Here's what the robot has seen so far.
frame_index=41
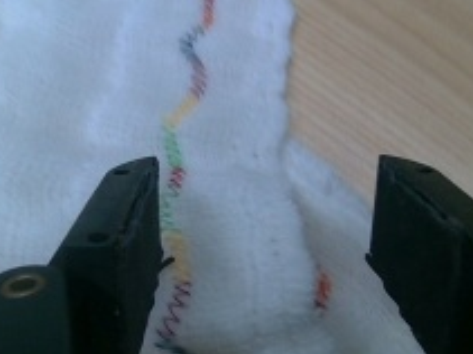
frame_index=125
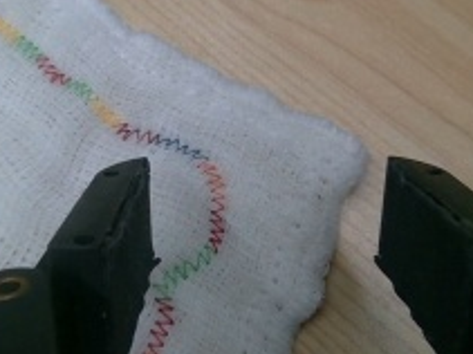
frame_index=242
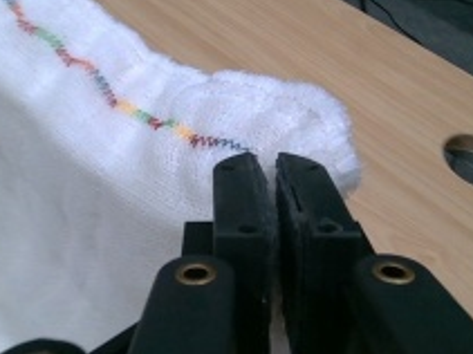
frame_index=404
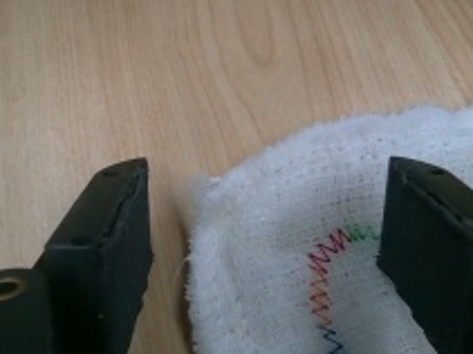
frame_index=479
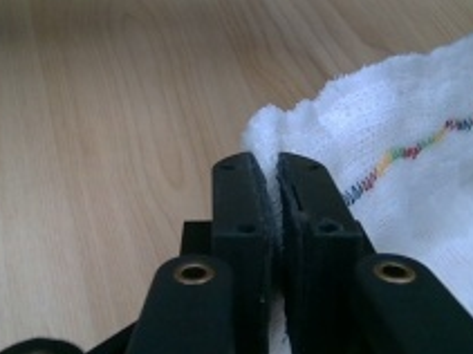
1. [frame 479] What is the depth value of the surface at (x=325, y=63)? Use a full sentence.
The distance from the camera to the surface at (x=325, y=63) is 247 millimetres.
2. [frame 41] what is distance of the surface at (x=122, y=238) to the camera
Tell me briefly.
The surface at (x=122, y=238) is at a depth of 70 millimetres.
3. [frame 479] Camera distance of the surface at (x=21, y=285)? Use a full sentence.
The range from the camera to the surface at (x=21, y=285) is 172 millimetres.
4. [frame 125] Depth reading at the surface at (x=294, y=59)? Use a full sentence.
The range from the camera to the surface at (x=294, y=59) is 141 millimetres.
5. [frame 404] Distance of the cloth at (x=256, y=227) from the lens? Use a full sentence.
The cloth at (x=256, y=227) appears at a camera distance of 113 millimetres.
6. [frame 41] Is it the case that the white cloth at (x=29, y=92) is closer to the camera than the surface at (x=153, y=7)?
yes
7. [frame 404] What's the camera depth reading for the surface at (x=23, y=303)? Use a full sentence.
Judging by eye, the surface at (x=23, y=303) is 60 millimetres from the camera.
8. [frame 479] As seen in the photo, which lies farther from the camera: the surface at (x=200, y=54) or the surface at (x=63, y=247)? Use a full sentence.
Between the surface at (x=63, y=247) and the surface at (x=200, y=54), the one that lies farther from the camera is the surface at (x=200, y=54).
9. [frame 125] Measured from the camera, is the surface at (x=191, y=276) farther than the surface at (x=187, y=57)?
no
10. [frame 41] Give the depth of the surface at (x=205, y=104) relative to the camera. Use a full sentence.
Along the camera's viewing axis, the surface at (x=205, y=104) is 139 millimetres out.
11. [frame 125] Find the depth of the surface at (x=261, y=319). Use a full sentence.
The distance between the lens and the surface at (x=261, y=319) is 116 millimetres.
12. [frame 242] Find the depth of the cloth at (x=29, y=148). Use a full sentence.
From where the picture was taken, the cloth at (x=29, y=148) is about 175 millimetres away.
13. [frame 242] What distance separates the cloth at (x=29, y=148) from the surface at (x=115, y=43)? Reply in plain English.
Straight-line distance, the cloth at (x=29, y=148) to the surface at (x=115, y=43): 50 millimetres.
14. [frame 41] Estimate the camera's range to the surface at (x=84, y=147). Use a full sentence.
The surface at (x=84, y=147) appears at a camera distance of 125 millimetres.
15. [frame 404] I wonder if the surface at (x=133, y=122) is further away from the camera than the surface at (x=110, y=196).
yes
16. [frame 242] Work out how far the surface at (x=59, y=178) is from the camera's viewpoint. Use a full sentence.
Seen from the camera, the surface at (x=59, y=178) lies at a depth of 168 millimetres.
